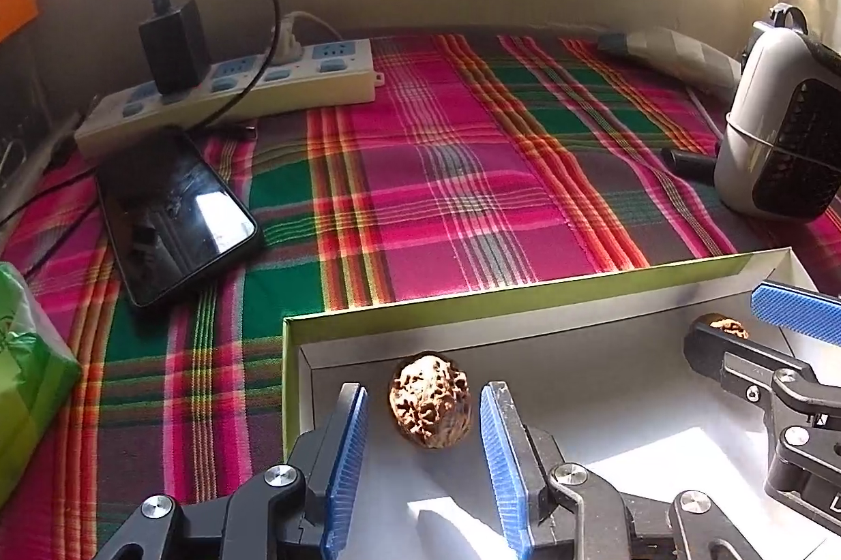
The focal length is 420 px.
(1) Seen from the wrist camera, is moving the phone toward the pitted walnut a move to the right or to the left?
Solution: Right
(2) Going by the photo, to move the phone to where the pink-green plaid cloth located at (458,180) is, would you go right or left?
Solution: Right
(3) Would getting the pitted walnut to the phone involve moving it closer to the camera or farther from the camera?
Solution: Farther
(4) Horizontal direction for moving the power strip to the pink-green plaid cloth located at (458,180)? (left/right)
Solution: Right
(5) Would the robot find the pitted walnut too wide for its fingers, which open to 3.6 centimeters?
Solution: Nope
